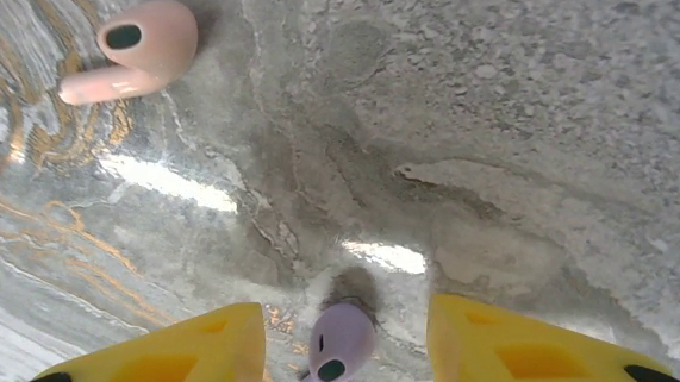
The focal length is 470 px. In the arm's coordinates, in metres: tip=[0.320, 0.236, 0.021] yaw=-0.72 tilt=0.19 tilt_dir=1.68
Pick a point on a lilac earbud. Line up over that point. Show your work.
Lilac earbud: at (342, 343)
Going straight down, the gripper lands at: (345, 317)
Offset right in the image: about 0.000 m
Offset up in the image: about -0.003 m
Image right, in the arm's axes = (cos(yaw), sin(yaw)) = (cos(-0.72), sin(-0.72)) = (0.752, -0.659)
Image up, in the arm's axes = (-sin(yaw), cos(yaw)) = (0.659, 0.752)
Move = offset right * image right + offset up * image up = 0.000 * (0.752, -0.659) + (-0.003) * (0.659, 0.752) = (-0.002, -0.002) m
Target = tip + move = (0.320, 0.236) + (-0.002, -0.002) = (0.318, 0.234) m
Length of the move = sqrt((-0.002)^2 + (-0.002)^2) = 0.003 m
Lined up before moving (within 0.02 m)? 0.003 < 0.02, so yes
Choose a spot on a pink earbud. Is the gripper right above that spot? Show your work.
Pink earbud: at (151, 39)
Going straight down, the gripper lands at: (345, 317)
Offset right in the image: about -0.028 m
Offset up in the image: about 0.056 m
Image right, in the arm's axes = (cos(yaw), sin(yaw)) = (cos(-0.72), sin(-0.72)) = (0.752, -0.659)
Image up, in the arm's axes = (-sin(yaw), cos(yaw)) = (0.659, 0.752)
Move = offset right * image right + offset up * image up = -0.028 * (0.752, -0.659) + 0.056 * (0.659, 0.752) = (0.016, 0.061) m
Target = tip + move = (0.320, 0.236) + (0.016, 0.061) = (0.336, 0.297) m
Length of the move = sqrt(0.016^2 + 0.061^2) = 0.063 m
Lined up (within 0.02 m)? 0.063 >= 0.02, so no
